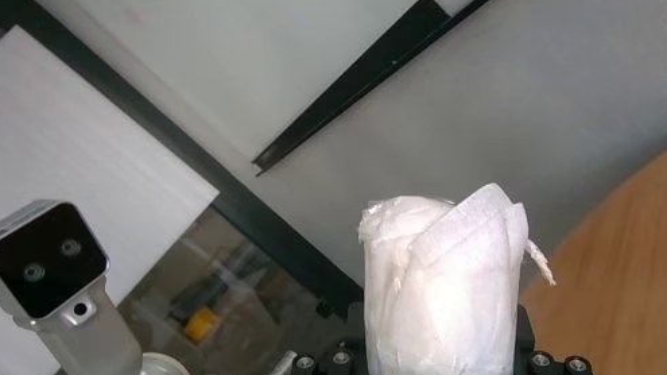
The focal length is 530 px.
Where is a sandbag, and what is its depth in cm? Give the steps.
Pixel: (442, 301)
Opposite edges: (365, 310), (518, 301)
Apparent size = √((518 − 365)² + (310 − 301)²) = 153 px
Real size ≈ 4.3 cm
Depth = focal length × real size / apparent size = 530 × 4.3 / 153 = 14.9 cm
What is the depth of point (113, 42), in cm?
177.5
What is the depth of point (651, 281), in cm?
45.7
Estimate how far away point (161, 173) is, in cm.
204.7
